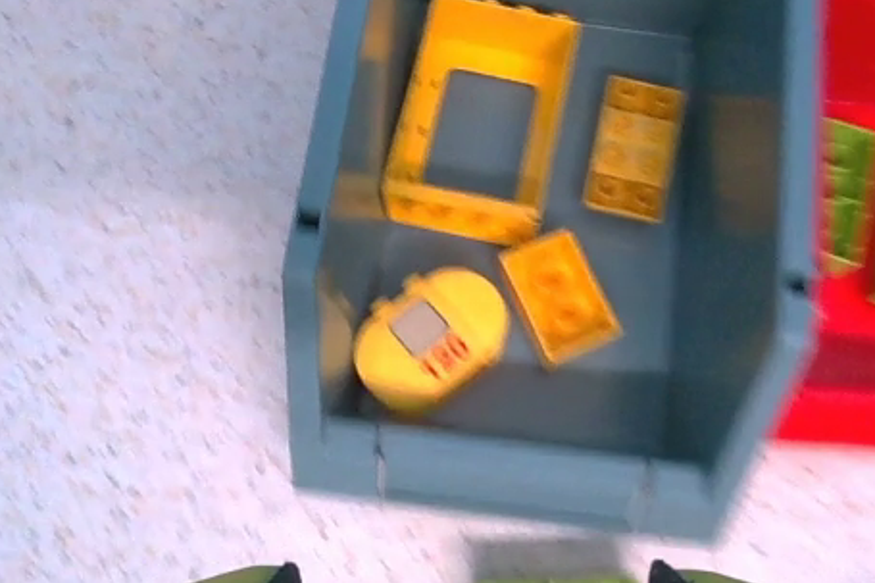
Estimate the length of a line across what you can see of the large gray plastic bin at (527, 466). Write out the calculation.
Actual size ≈ 15.1 cm
Opposite edges: (297, 203), (816, 208)
Apparent size = sqrt((816 - 297)^2 + (208 - 203)^2) = 519 px
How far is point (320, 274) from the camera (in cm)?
21.7
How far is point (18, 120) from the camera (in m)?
0.349
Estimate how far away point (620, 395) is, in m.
0.318
